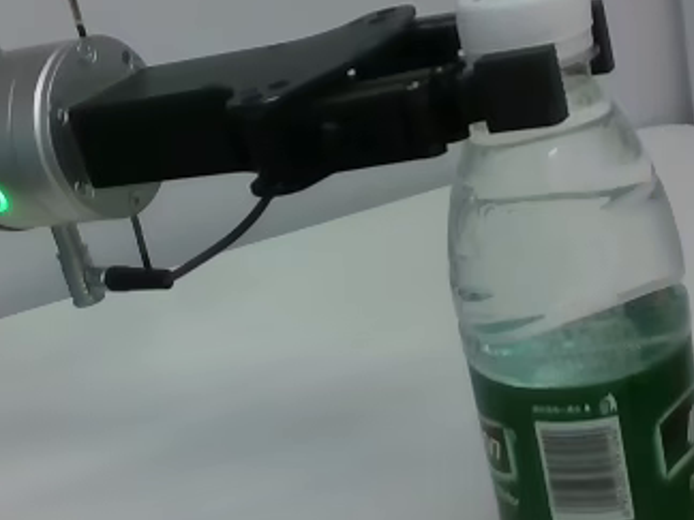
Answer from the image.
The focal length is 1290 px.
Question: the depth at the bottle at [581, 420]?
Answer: 35.2 centimetres

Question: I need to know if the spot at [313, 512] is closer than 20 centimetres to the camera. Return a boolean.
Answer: false

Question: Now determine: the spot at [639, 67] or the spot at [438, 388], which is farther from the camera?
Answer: the spot at [639, 67]

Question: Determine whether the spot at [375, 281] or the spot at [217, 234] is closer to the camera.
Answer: the spot at [375, 281]

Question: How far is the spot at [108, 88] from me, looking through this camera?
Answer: 38.4 centimetres

